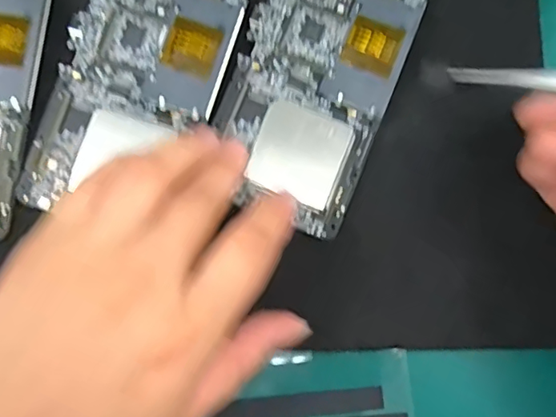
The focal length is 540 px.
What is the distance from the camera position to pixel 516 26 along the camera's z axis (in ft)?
0.848

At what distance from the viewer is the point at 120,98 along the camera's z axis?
0.838ft

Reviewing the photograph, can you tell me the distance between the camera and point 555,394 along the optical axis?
0.761ft

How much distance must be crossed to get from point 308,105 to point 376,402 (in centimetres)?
14.1

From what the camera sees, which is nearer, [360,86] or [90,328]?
[90,328]

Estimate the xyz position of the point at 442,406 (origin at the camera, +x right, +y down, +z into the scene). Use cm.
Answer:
(7.4, 8.9, 24.2)

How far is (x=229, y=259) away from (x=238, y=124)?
0.275ft

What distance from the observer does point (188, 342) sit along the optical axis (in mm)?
182

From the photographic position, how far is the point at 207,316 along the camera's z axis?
185mm

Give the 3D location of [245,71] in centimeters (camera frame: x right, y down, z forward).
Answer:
(-1.5, -6.5, 25.4)

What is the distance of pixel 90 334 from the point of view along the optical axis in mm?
172

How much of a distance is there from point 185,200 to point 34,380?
76 millimetres

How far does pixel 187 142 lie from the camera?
22.2 cm

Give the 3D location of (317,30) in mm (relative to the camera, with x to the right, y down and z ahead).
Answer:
(19, -85, 253)

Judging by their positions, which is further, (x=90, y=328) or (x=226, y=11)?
(x=226, y=11)

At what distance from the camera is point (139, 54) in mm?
257

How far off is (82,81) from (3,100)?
36mm

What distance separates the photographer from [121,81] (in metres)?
0.256

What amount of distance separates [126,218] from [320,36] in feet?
0.416

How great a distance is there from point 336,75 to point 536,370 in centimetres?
16.1
